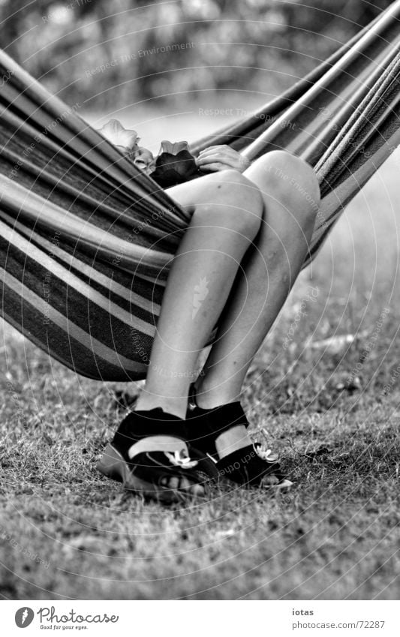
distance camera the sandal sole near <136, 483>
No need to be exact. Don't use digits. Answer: One hundred thirty-four centimetres
